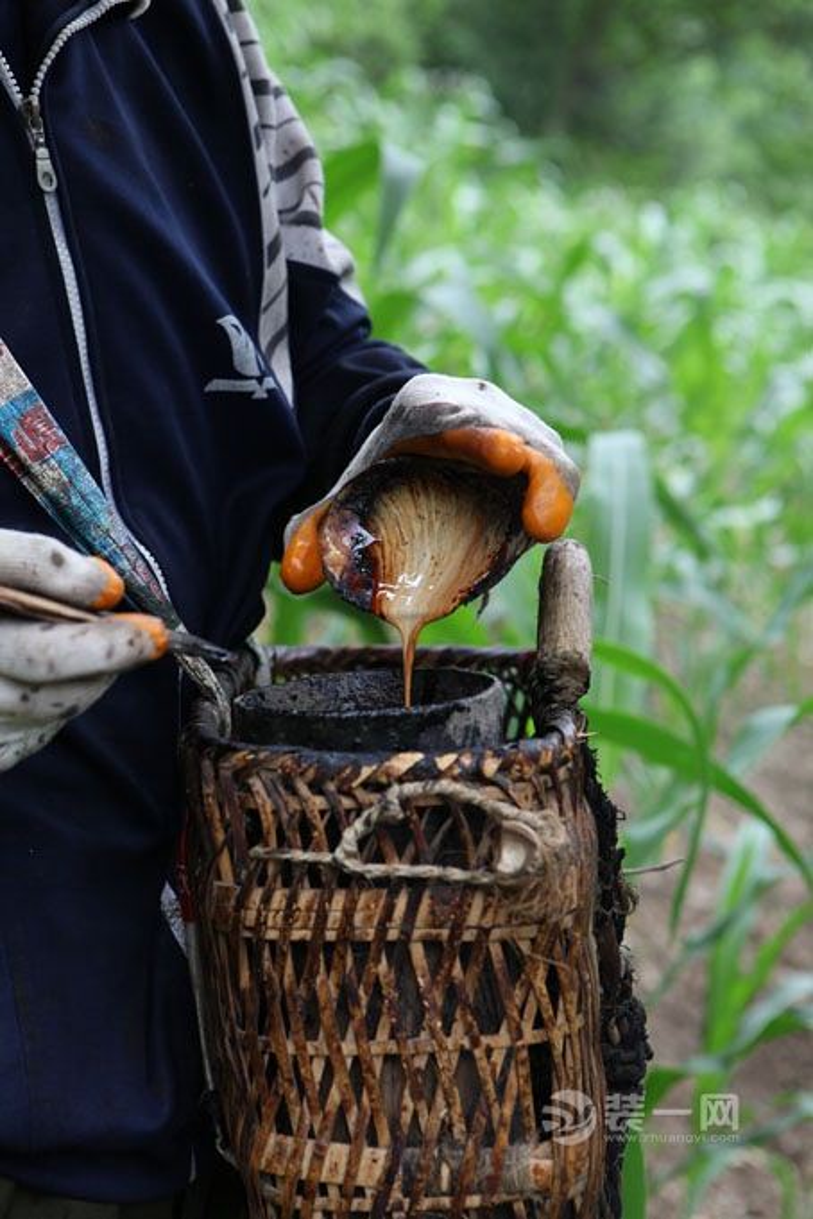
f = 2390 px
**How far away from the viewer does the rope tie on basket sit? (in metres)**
about 1.16 m

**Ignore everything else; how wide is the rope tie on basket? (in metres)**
about 0.05 m

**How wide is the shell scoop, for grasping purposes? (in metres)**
about 0.12 m

